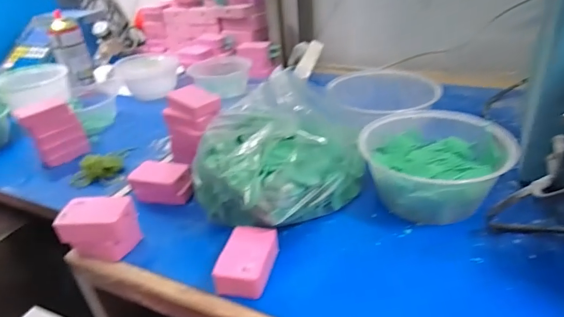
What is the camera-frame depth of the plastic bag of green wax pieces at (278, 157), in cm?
48.6
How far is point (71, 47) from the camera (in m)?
0.849
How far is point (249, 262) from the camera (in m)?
0.392
